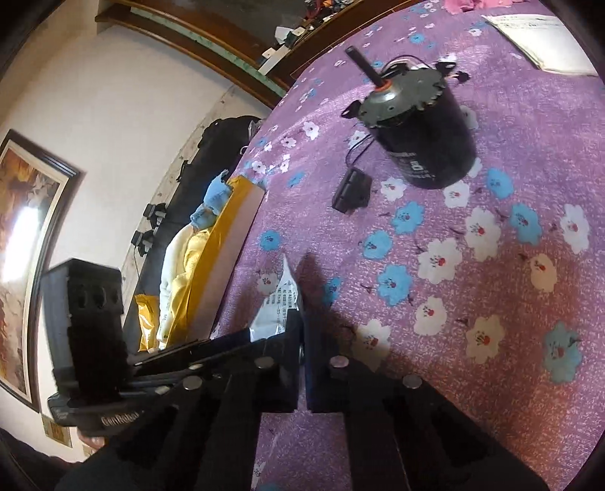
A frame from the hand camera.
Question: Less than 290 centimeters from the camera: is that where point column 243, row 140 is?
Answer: Yes

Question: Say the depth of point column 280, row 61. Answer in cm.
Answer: 104 centimeters

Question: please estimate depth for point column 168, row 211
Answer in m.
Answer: 1.19 meters

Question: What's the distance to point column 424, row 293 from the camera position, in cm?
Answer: 10 centimeters

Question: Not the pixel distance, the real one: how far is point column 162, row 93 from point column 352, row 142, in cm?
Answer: 180 centimeters

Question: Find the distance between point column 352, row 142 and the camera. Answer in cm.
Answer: 21 centimeters

